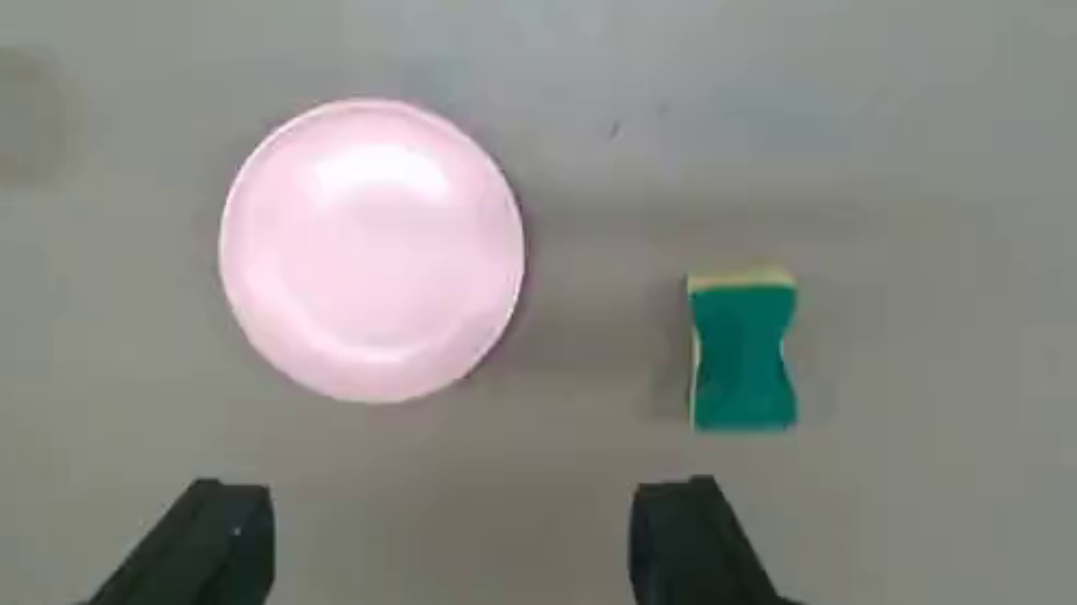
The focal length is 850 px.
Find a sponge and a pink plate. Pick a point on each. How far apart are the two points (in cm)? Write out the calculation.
Sponge: pixel (745, 310), depth ≈ 54.4 cm
Pink plate: pixel (370, 233), depth ≈ 56.4 cm
Gap across the image ≈ 25.0 cm
Depth gap = 56.4 - 54.4 = 2.0 cm
Distance = sqrt(gap across the image^2 + depth gap^2) = sqrt(25.0^2 + 2.0^2) = 25.1 cm
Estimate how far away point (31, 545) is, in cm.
62.0
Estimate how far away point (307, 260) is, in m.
0.566
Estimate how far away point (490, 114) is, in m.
0.551
